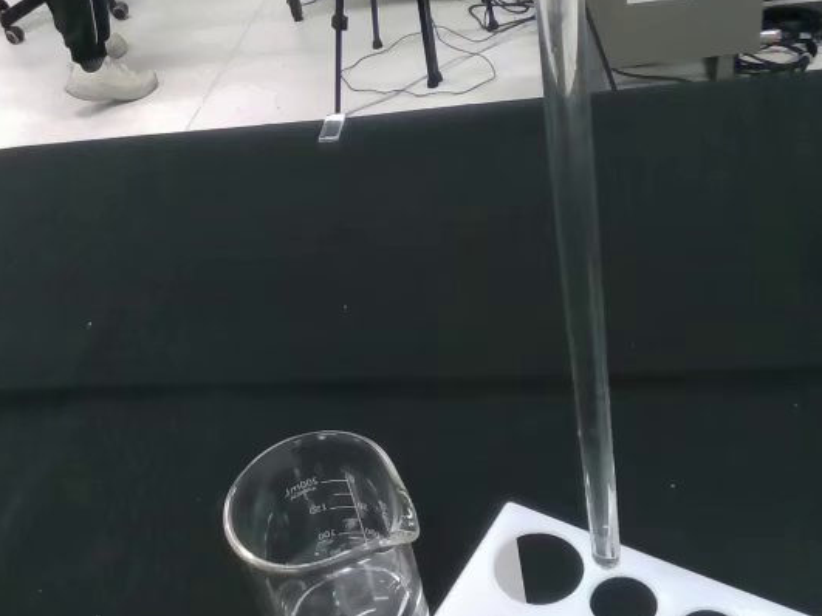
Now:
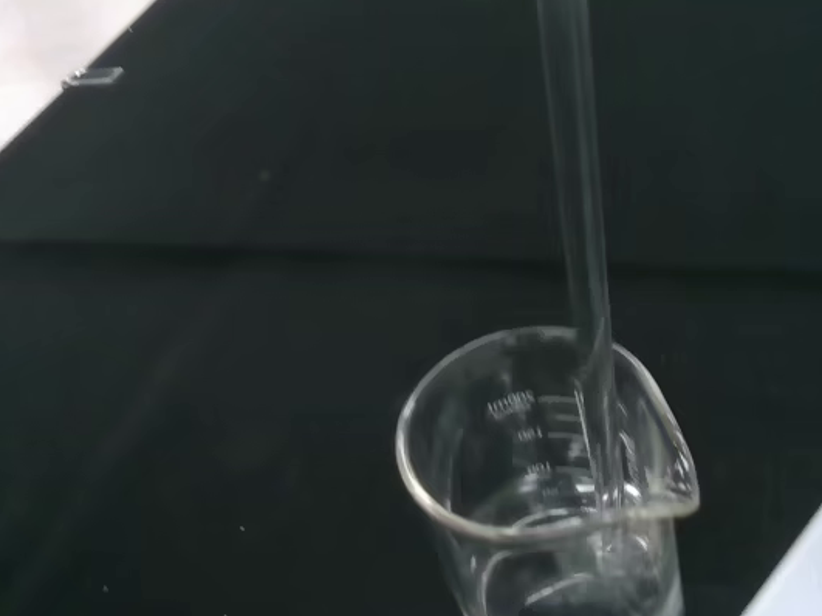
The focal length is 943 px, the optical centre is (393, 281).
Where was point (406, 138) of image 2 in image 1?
[211, 286]
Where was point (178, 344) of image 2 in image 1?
[27, 474]
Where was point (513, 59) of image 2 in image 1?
[293, 218]
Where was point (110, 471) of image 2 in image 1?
out of view
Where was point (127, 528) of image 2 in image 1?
out of view
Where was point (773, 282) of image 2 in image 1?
[486, 385]
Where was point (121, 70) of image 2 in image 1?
out of view
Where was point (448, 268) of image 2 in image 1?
[252, 392]
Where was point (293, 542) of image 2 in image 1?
out of view
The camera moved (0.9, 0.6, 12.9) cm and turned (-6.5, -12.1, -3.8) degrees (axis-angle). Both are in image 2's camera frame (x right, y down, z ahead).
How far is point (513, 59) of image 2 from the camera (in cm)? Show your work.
Match in image 1: (293, 218)
Lens distortion: small
Corrected for the turn = (293, 218) rotated by (6.5, 12.1, 3.8) degrees = (501, 109)
Parallax in y = 109 - 59 = 50 px
Pixels from centre = 109 - 281 = -172 px
Depth = (focal length · move down - pixels from centre · move ahead) / parallax = (943 · 0.6 - (-172) · 12.9) / 50 = (565.8 - (-2218.8)) / 50 = 2784.6 / 50 = 55.7 cm
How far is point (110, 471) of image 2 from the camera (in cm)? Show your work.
Match in image 1: out of view, so can't triangulate
Depth ≈ 39.3 cm
